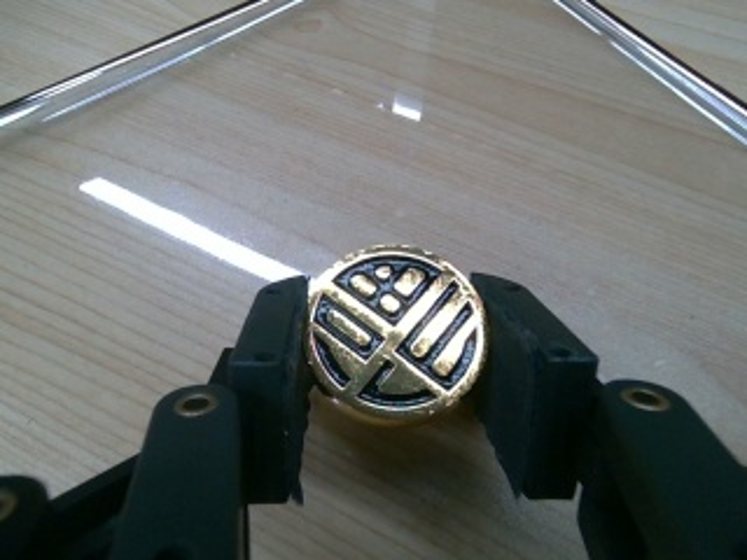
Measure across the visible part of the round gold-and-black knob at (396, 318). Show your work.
Physical size ≈ 3.0 cm
Opposite edges: (396, 246), (396, 421)
Size in pixels = 421 - 246 = 175 px
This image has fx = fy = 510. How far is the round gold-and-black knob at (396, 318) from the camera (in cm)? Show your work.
Distance from the camera = focal length * physical size / size in pixels = 510 * 3.0 / 175 = 8.7 cm
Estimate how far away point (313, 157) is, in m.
0.144
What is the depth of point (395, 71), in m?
0.158
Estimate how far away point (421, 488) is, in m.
0.104
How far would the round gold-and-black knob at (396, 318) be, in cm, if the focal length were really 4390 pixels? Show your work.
Distance from the camera = focal length * physical size / size in pixels = 4390 * 3.0 / 175 = 75.3 cm
